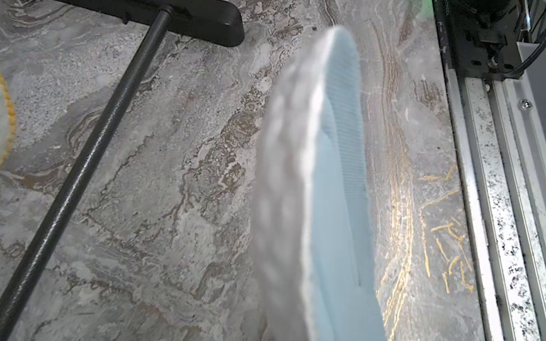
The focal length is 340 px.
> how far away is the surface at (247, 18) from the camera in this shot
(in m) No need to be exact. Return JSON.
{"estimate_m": 0.35}
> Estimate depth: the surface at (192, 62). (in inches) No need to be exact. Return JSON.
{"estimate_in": 13}
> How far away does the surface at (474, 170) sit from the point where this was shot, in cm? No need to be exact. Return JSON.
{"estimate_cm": 29}
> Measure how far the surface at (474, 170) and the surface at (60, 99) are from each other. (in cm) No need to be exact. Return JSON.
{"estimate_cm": 36}
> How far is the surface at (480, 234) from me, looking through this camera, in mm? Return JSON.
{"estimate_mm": 258}
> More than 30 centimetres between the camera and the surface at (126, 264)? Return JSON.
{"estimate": false}
